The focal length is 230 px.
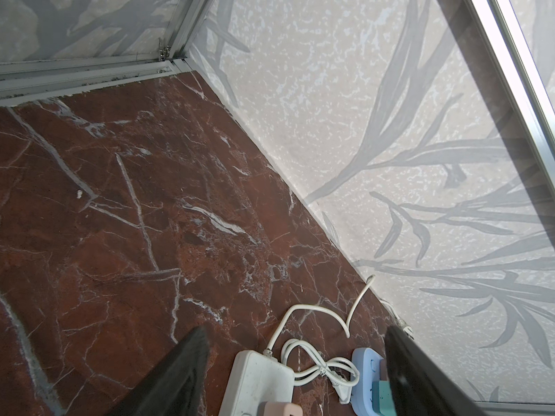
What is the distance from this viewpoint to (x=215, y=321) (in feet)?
0.966

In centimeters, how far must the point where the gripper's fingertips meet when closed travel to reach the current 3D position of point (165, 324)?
21.8

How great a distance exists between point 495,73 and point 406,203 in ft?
0.769

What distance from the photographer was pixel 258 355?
0.914ft

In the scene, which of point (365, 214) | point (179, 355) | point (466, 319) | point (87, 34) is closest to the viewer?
point (179, 355)

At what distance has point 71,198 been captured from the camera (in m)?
0.252

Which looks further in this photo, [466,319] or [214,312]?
[466,319]

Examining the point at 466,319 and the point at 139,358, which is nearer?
the point at 139,358

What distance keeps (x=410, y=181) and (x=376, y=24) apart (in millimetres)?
256

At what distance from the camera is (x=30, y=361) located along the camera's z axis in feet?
0.639

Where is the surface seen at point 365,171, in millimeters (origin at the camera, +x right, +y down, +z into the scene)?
(181, -70, 462)

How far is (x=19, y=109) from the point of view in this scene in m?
0.254

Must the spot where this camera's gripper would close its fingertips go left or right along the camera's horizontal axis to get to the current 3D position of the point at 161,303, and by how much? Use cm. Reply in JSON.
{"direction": "left", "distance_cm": 13.2}

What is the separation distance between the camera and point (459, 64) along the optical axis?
32.3cm

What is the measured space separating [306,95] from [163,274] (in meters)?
0.361

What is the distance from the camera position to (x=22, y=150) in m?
0.242

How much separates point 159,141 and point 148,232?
0.129 meters

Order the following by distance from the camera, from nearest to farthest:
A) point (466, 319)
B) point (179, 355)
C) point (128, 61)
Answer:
point (179, 355), point (128, 61), point (466, 319)

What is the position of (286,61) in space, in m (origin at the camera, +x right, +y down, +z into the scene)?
(0.018, -0.246, 0.419)

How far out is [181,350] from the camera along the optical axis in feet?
0.268

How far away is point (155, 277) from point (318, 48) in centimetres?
39.9

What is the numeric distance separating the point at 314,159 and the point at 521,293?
0.517m

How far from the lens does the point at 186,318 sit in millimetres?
275

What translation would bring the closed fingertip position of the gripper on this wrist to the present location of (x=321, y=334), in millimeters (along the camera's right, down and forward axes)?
(69, 154, 304)

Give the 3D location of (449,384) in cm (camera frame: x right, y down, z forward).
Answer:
(4.8, 4.6, 6.1)

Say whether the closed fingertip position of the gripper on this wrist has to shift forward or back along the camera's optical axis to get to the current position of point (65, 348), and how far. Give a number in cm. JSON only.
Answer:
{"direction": "forward", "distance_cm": 11.5}
